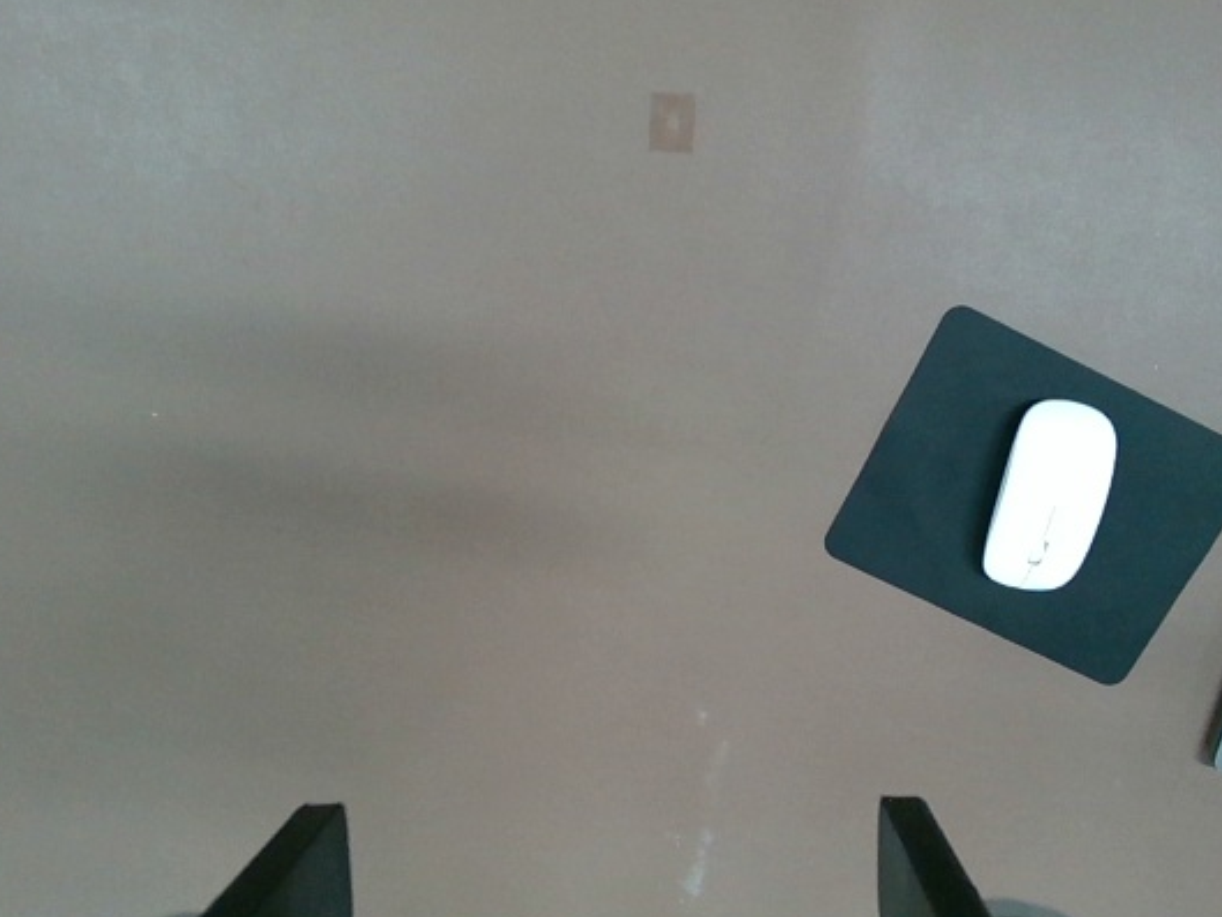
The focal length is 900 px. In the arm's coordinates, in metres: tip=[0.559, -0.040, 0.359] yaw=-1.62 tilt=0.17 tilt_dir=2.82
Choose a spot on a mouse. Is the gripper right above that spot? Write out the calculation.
Mouse: at (1066, 446)
Going straight down, the gripper lands at: (685, 429)
Gap right in the image ≈ 0.211 m
Gap up in the image ≈ -0.008 m
Image right, in the arm's axes = (cos(yaw), sin(yaw)) = (cos(-1.62), sin(-1.62)) = (-0.049, -0.999)
Image up, in the arm's axes = (-sin(yaw), cos(yaw)) = (0.999, -0.049)
Move = gap right × image right + gap up × image up = 0.211 × (-0.049, -0.999) + (-0.008) × (0.999, -0.049) = (-0.018, -0.210) m
Target = tip + move = (0.559, -0.040) + (-0.018, -0.210) = (0.541, -0.250) m
Distance to move = √((-0.018)² + (-0.210)²) = 0.211 m
Lined up (within 0.02 m)? 0.211 ≥ 0.02, so no
